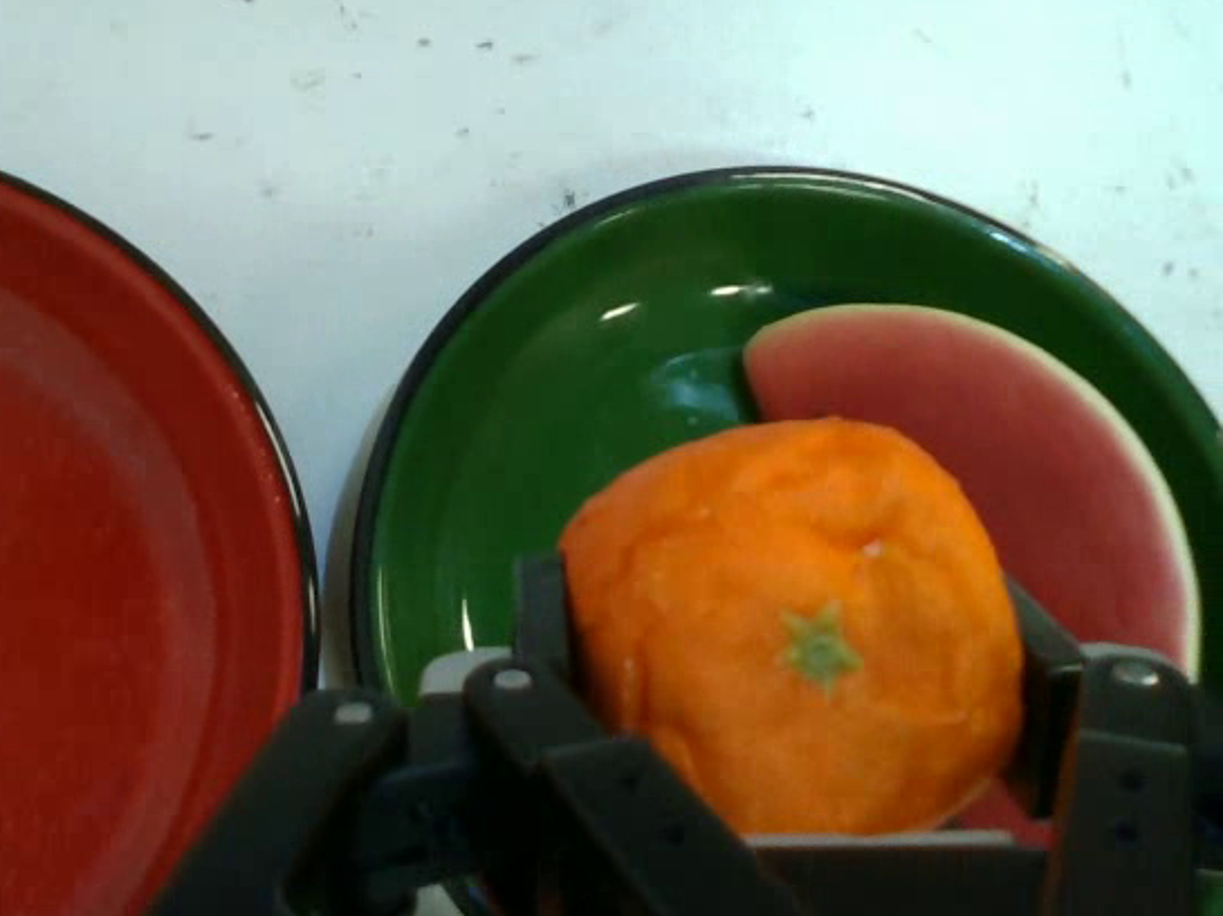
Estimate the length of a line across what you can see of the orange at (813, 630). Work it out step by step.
True size ≈ 4.9 cm
Endpoints: (584, 669), (1009, 598)
Size in the image = sqrt((1009 - 584)^2 + (669 - 598)^2) = 431 px
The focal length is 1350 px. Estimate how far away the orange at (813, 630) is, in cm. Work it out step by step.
Depth = focal length * true size / size in the image = 1350 * 4.9 / 431 = 15.3 cm
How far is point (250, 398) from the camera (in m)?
0.309
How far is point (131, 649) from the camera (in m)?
0.316
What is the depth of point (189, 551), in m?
0.318
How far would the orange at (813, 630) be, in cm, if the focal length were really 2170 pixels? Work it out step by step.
Depth = focal length * true size / size in the image = 2170 * 4.9 / 431 = 24.7 cm
